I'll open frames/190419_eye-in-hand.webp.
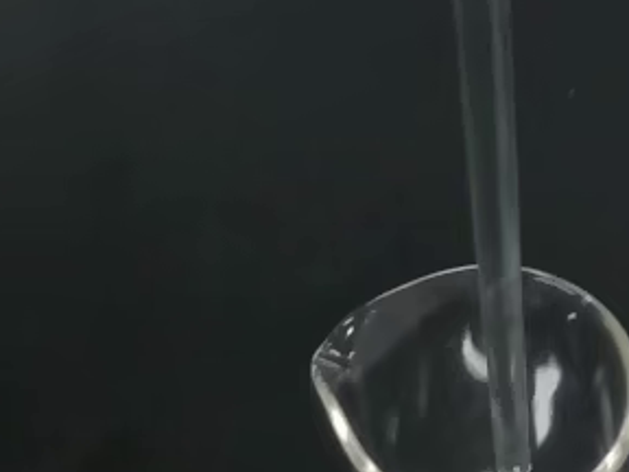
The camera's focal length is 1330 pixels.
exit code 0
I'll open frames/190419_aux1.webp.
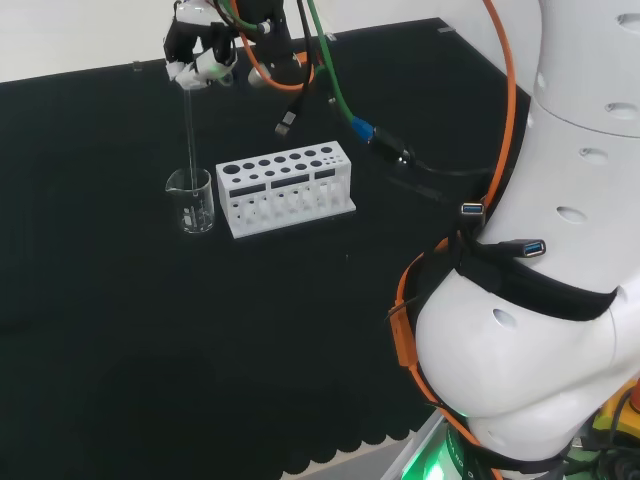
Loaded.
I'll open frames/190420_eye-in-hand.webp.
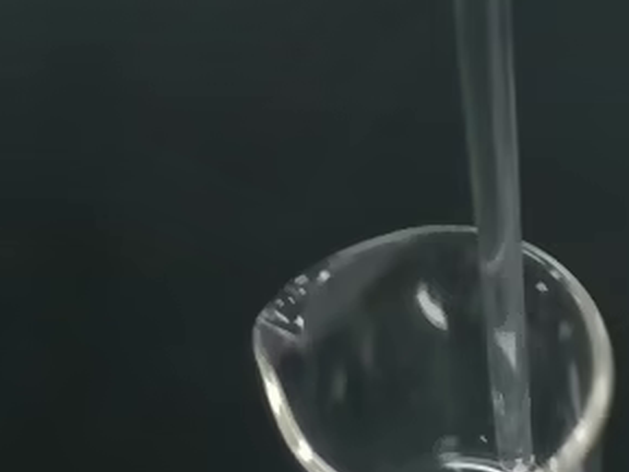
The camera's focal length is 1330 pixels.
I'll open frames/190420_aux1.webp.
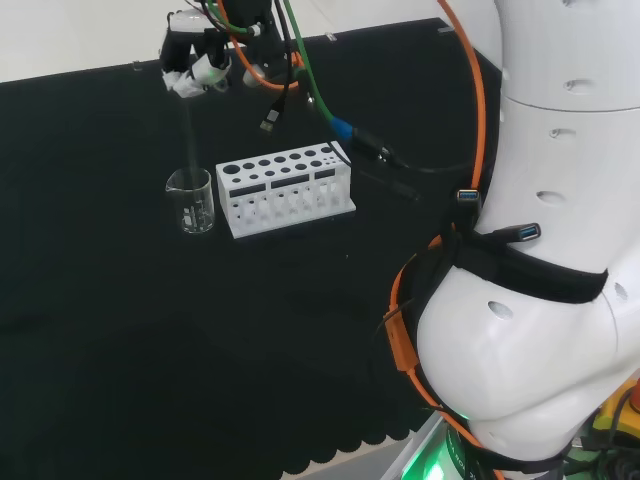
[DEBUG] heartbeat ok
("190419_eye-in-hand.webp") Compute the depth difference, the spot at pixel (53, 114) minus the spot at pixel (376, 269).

78 mm

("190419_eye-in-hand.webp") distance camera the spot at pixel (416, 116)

487 mm

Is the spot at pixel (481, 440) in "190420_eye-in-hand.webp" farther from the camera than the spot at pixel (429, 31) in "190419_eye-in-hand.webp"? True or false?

False

